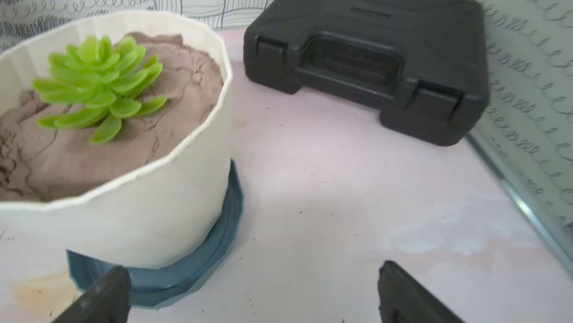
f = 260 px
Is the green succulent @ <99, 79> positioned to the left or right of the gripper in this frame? Left.
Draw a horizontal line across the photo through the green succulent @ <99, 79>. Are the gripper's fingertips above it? No.
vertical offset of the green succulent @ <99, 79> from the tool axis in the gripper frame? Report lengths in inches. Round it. Move 2 inches up.
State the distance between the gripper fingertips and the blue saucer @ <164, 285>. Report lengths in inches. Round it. 5 inches.
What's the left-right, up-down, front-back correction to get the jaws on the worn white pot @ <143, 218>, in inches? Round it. 2 inches left, 0 inches up, 1 inch forward.
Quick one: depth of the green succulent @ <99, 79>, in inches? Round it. 5 inches.
